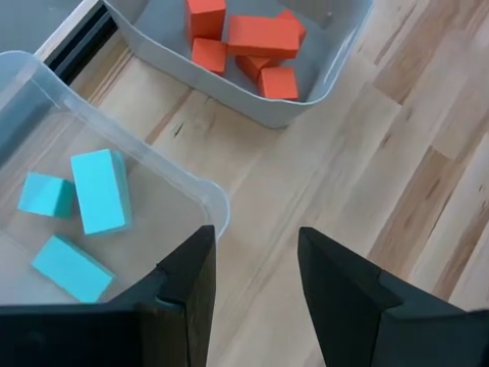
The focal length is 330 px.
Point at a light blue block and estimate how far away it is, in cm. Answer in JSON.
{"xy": [63, 261], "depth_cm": 26.1}
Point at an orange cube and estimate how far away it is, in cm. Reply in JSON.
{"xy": [208, 50], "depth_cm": 28.5}
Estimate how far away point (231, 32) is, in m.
0.277
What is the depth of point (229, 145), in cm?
30.7
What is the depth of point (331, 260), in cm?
8.0
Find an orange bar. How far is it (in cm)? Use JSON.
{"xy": [262, 37], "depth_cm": 27.7}
